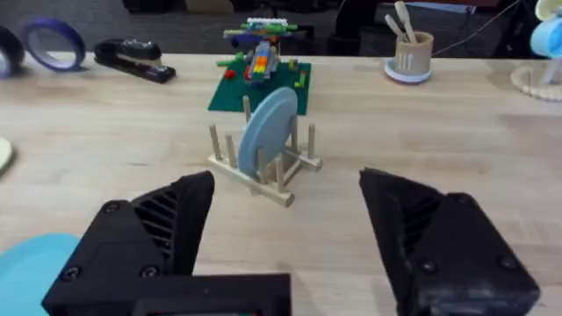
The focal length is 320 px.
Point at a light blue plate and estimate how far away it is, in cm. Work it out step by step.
Pixel: (266, 132)
Opposite edges: (244, 172), (291, 90)
Size in the image = sqrt((291 - 244)**2 + (172 - 90)**2) = 95 px
Physical size ~ 10.8 cm
Depth = focal length * physical size / size in the image = 320 * 10.8 / 95 = 36.4 cm
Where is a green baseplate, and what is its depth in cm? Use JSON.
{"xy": [233, 89], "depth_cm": 56.4}
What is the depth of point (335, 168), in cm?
42.7
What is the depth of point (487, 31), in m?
2.556
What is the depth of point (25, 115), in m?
0.529
